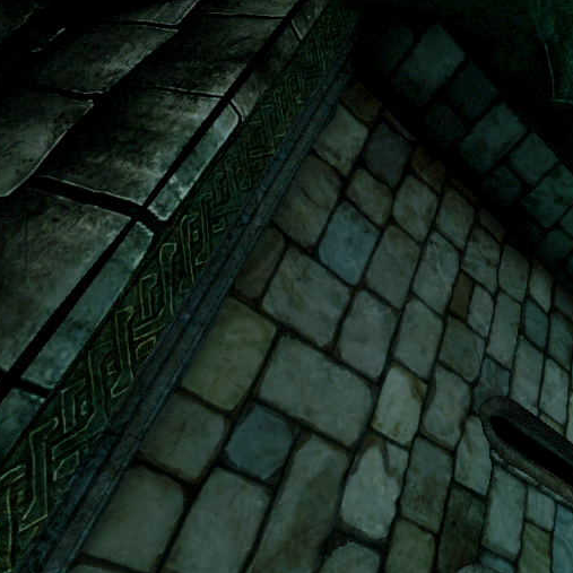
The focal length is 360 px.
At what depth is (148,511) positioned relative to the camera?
132cm

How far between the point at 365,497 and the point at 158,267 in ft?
4.72

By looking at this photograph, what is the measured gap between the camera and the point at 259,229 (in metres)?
1.69

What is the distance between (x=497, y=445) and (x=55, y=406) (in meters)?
2.37

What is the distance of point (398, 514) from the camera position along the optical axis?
180 centimetres

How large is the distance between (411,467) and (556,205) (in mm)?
2168

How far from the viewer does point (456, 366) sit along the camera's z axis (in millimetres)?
2182

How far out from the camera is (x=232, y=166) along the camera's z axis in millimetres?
1508

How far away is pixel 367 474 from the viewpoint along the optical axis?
1.77 m

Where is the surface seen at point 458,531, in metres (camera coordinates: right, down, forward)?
(0.94, 1.33, 1.95)

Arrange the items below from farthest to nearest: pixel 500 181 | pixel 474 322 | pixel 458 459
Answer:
pixel 500 181
pixel 474 322
pixel 458 459

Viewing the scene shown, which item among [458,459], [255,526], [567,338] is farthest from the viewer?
[567,338]

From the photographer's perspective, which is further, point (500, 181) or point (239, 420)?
point (500, 181)

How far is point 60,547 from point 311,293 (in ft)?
4.36

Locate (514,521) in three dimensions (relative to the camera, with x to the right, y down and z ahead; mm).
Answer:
(1380, 1417, 2163)

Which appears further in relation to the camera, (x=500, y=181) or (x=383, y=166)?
(x=500, y=181)

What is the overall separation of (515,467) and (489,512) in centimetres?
36

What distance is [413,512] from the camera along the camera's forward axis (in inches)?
72.5

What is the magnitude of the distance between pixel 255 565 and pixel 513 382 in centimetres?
196

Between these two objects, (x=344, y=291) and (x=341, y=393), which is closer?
(x=341, y=393)

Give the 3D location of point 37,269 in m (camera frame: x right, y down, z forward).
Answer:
(-0.82, -0.06, 1.21)

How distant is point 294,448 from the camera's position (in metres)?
1.62

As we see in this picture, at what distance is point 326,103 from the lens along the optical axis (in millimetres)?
2038
